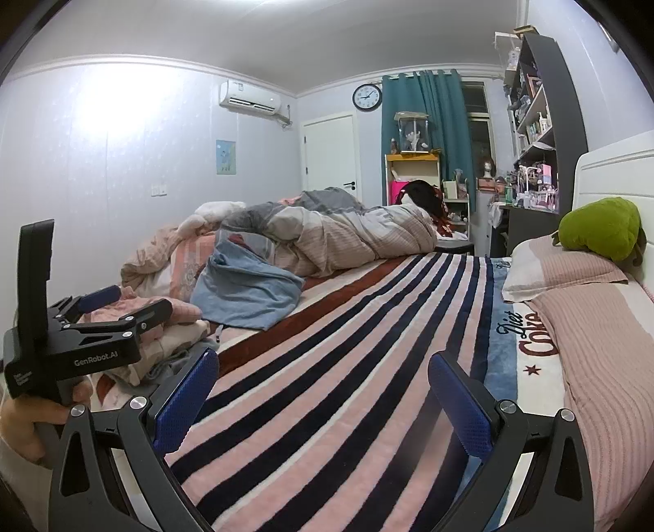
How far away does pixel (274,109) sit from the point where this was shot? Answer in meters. Roughly 2.81 m.
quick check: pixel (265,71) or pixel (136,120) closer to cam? Pixel (136,120).
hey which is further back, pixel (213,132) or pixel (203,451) Pixel (213,132).
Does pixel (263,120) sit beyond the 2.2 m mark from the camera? Yes.
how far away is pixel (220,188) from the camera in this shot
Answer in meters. Roughly 2.55 m.
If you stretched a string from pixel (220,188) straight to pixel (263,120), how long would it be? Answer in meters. Roughly 1.21 m.
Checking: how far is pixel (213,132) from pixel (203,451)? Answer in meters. Roughly 2.97 m.
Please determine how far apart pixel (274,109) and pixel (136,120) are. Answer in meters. Roughly 1.86 m.
